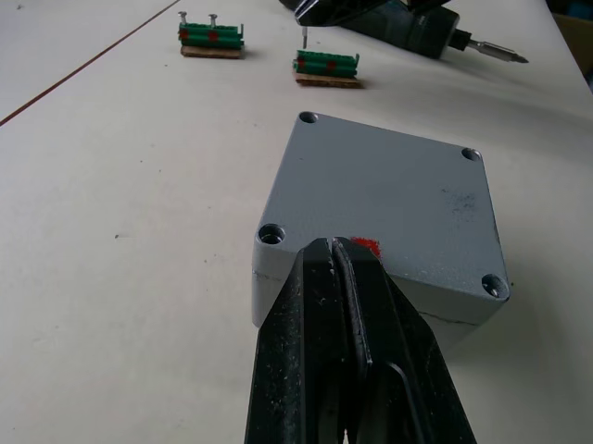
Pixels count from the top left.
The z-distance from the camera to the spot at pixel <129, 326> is 5.5 inches.
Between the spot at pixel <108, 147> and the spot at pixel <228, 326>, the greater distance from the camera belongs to the spot at pixel <108, 147>.
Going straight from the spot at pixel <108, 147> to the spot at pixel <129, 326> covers 4.3 inches.
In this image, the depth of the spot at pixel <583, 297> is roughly 6.8 inches.
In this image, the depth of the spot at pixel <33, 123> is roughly 8.1 inches.
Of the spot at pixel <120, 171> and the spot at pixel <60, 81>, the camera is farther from the spot at pixel <60, 81>.
